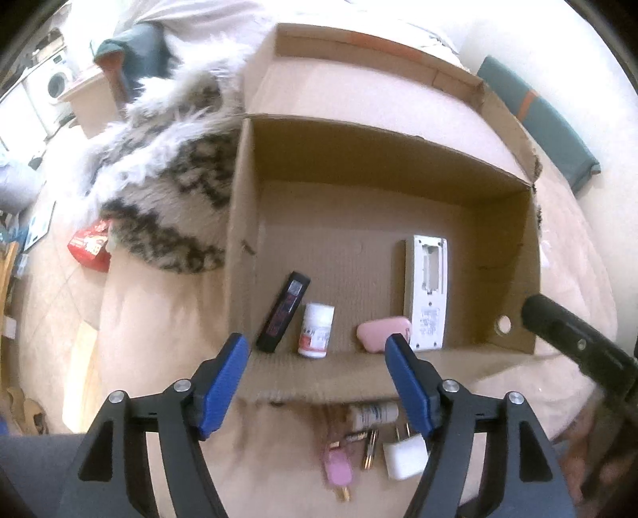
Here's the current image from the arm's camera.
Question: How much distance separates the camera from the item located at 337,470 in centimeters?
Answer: 16.6cm.

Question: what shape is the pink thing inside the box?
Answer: a rounded oval

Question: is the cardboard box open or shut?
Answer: open

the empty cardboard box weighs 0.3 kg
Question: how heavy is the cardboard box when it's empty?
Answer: The empty cardboard box weighs 0.3 kg.

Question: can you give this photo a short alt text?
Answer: A gripper with blue-tipped jaws reaches toward a cardboard box holding a few small items on a bed.

